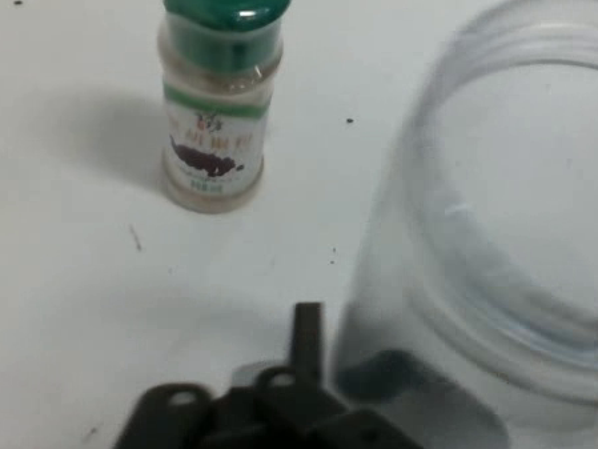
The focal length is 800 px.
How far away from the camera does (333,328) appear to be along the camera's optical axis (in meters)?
0.29

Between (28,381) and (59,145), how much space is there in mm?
94

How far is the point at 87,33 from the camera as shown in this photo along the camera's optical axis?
0.34 meters

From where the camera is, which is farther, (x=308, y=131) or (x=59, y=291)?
(x=308, y=131)

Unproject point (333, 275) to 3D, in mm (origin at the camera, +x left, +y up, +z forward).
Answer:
(-13, -19, 300)

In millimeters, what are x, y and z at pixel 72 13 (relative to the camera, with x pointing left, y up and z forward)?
(94, 88, 347)

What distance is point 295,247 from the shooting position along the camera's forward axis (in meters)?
0.30

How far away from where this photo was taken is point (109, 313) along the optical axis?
0.28 m

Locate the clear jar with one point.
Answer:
(553,259)

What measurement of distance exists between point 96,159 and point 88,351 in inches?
3.06

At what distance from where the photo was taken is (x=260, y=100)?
0.849ft

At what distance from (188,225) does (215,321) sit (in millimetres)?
40

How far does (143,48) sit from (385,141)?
10.8cm

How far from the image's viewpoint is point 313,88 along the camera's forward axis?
343 millimetres

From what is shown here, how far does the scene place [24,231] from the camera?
0.971 ft

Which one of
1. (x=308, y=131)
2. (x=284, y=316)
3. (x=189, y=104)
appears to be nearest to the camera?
(x=189, y=104)

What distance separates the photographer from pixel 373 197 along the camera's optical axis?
31.9 cm

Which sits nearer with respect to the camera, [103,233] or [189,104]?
[189,104]
